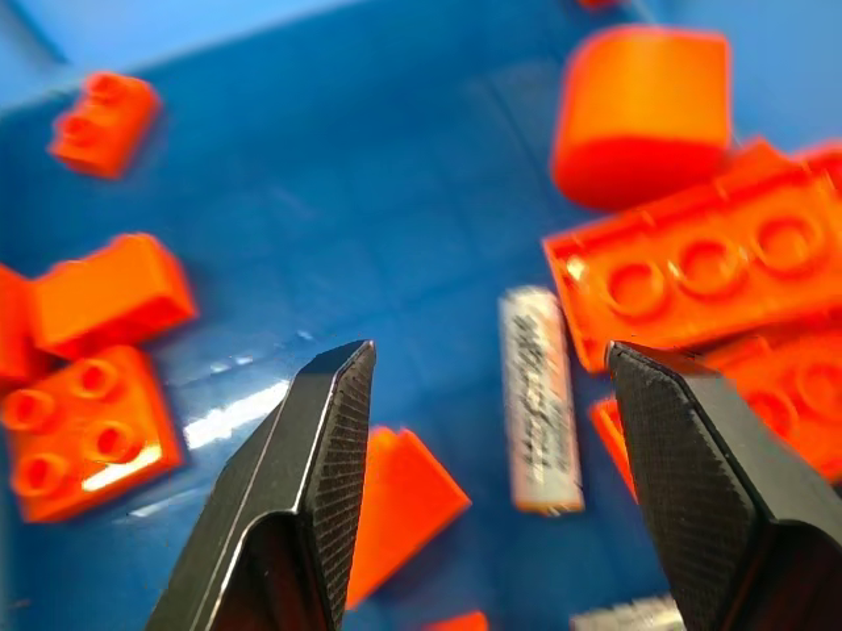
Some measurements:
true width of the battery: 1.6 cm
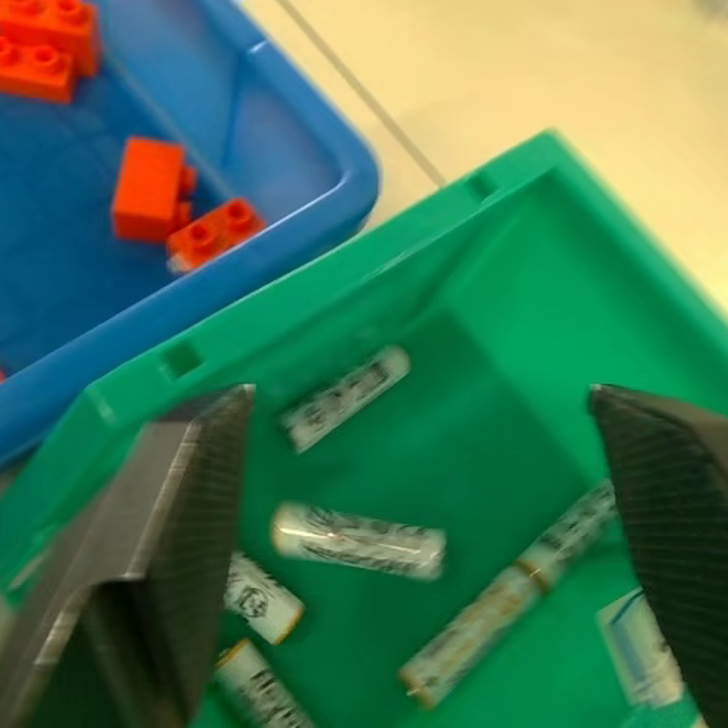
true width of the slim silver-grey metal batteries: 1.6 cm
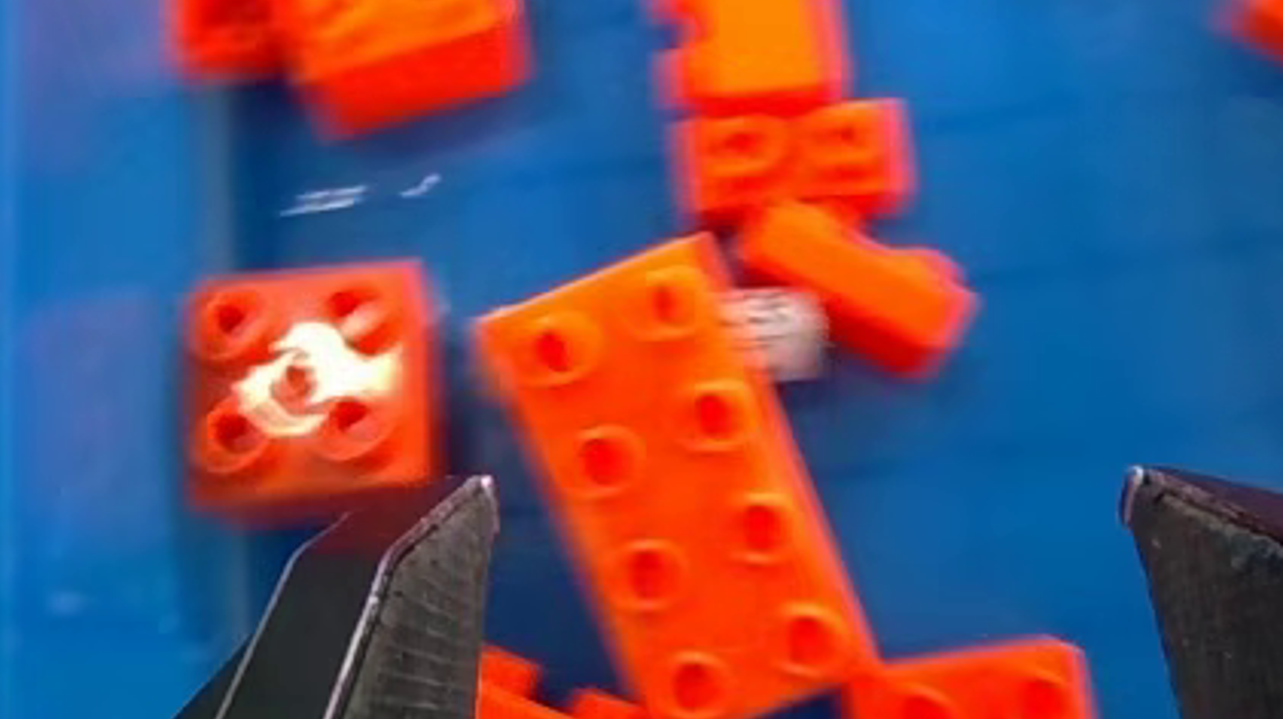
true width of the long brick: 3.0 cm
